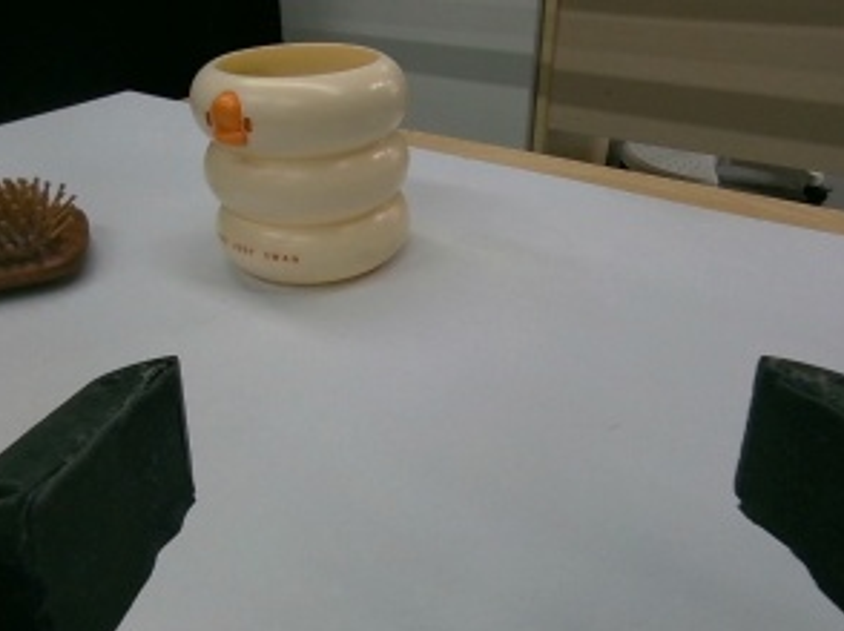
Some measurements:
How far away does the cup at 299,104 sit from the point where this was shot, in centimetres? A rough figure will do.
26 centimetres
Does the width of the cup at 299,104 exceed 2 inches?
Yep
